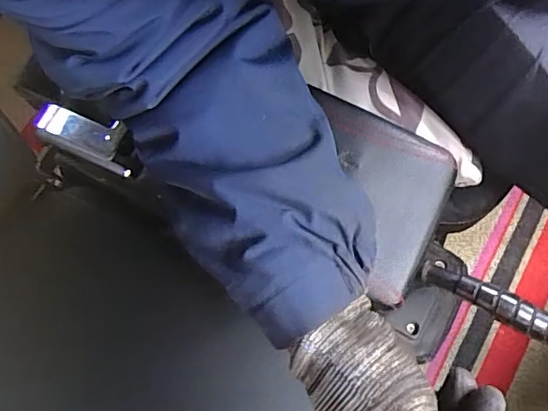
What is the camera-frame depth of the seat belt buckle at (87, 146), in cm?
38.4
